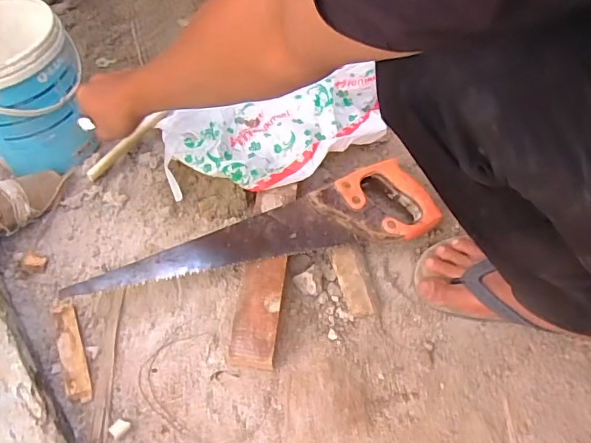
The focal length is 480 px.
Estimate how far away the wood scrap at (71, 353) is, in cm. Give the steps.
Opposite edges: (62, 304), (82, 402)
Real size ≈ 11.8 cm
Size in pixels = √((82 − 62)² + (402 − 304)²) = 100 px
Distance from the camera = focal length × real size ÷ size in pixels = 480 × 11.8 ÷ 100 = 56.6 cm
